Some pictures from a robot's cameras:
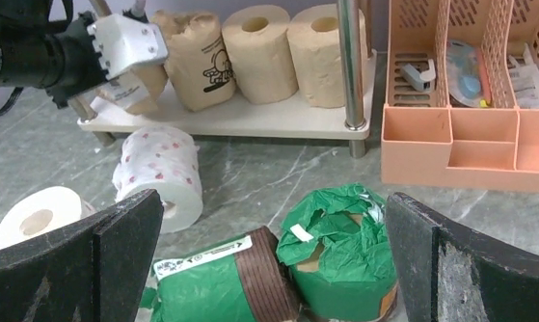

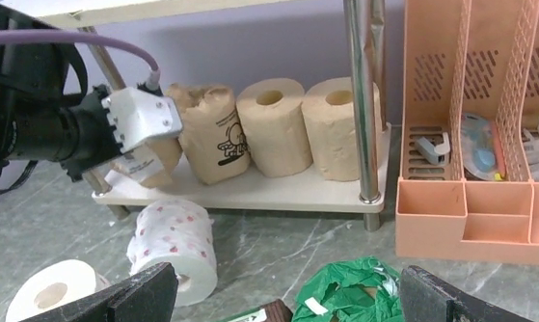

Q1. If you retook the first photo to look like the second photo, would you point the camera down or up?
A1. up

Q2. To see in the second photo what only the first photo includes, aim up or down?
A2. down

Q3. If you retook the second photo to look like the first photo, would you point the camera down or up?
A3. down

